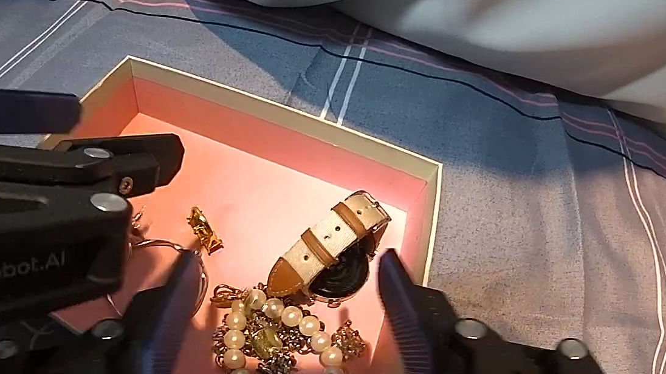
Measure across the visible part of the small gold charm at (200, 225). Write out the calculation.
Actual span ≈ 2.6 cm
Opposite edges: (191, 209), (216, 250)
Apparent span = √((216 - 191)² + (250 - 209)²) = 48 px
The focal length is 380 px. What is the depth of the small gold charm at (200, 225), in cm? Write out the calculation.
Distance = focal length × actual span / apparent span = 380 × 2.6 / 48 = 20.6 cm
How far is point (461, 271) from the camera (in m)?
0.195
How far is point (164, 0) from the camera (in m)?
0.360
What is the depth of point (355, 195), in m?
0.164
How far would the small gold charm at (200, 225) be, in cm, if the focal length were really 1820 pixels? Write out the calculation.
Distance = focal length × actual span / apparent span = 1820 × 2.6 / 48 = 98.6 cm
